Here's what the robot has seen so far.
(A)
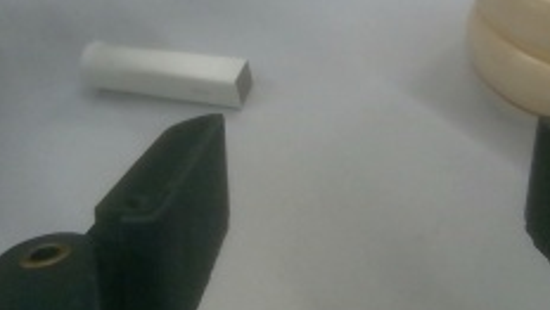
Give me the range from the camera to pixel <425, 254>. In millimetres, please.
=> 201 mm.
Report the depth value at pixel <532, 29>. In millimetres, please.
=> 199 mm.
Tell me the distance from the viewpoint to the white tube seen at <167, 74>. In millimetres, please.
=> 271 mm.
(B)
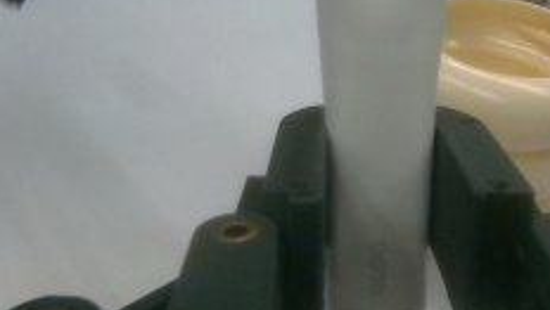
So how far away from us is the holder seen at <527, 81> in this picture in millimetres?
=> 193 mm.
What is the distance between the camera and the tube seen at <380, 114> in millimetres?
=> 86 mm.
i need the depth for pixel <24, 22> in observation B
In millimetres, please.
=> 431 mm.
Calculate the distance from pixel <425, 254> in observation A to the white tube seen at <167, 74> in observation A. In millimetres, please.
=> 156 mm.
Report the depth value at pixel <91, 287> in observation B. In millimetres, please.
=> 244 mm.
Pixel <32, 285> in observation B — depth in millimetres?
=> 246 mm.
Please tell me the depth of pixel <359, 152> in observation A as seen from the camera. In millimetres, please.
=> 239 mm.
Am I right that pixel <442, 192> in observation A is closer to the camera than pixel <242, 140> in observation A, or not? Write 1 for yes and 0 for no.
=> 1
